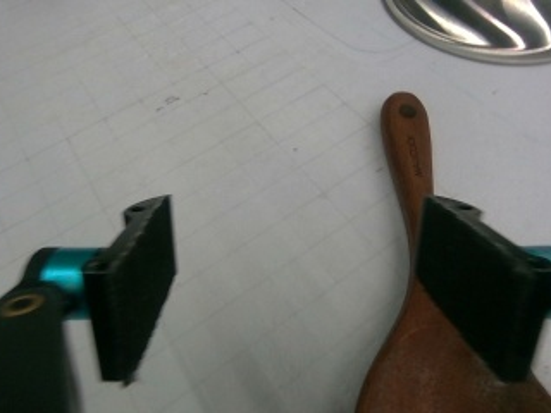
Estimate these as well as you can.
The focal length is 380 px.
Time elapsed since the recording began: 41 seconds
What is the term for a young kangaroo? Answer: A joey
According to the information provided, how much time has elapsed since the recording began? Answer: The elapsed time is 41 seconds.
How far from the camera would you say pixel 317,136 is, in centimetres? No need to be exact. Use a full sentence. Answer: The z-distance from the camera to pixel 317,136 is 20 centimeters.
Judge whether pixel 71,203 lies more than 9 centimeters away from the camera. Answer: Yes.
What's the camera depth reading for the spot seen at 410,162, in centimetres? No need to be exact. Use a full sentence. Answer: The camera depth at the spot seen at 410,162 is 18 centimeters.
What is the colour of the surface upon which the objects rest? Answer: The surface is white.
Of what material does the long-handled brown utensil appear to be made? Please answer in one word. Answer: Wood
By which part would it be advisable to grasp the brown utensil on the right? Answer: By its slender handle
